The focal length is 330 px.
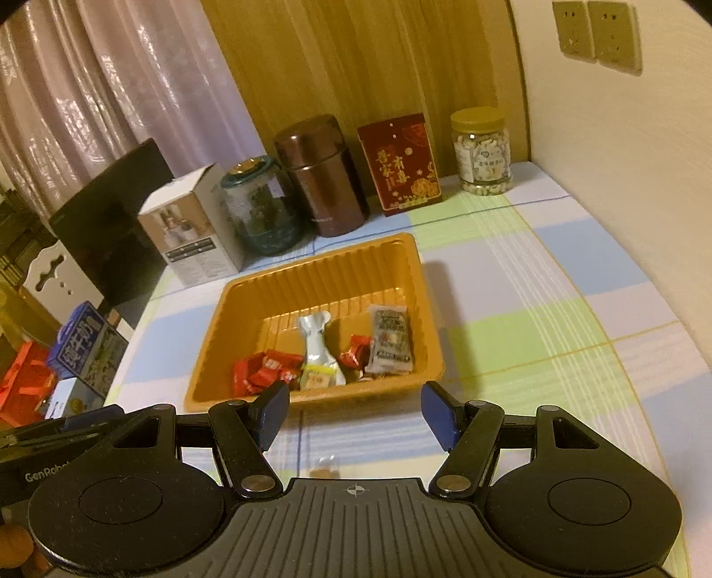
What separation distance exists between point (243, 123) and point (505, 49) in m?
1.16

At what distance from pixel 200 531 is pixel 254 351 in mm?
410

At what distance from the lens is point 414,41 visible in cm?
41.7

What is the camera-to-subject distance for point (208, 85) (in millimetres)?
1084

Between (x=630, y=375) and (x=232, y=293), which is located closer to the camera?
(x=630, y=375)

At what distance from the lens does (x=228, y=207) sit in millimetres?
520

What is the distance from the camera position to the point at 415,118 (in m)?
0.44

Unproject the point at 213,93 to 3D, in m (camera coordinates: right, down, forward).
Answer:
(-0.620, -0.924, 1.114)

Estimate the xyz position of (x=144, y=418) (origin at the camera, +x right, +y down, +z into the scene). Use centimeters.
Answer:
(-5.9, 3.1, 7.5)

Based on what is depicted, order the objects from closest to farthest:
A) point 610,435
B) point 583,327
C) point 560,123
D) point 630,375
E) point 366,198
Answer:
point 610,435 < point 630,375 < point 583,327 < point 560,123 < point 366,198

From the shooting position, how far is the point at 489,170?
0.49 metres

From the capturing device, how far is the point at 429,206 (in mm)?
550

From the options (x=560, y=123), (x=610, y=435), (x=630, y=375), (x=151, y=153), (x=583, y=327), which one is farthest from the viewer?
(x=151, y=153)

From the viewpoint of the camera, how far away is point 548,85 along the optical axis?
1.291ft

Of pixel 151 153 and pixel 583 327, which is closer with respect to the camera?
pixel 583 327

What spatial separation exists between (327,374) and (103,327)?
0.88 m

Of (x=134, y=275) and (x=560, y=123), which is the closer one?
(x=560, y=123)

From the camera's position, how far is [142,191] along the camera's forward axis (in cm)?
72.1

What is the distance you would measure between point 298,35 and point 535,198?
1.584ft

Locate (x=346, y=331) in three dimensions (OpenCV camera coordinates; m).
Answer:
(-0.014, 0.030, 0.411)

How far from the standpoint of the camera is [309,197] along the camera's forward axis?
0.52m

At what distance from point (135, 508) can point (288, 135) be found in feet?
1.73

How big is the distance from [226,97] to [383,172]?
109.3cm
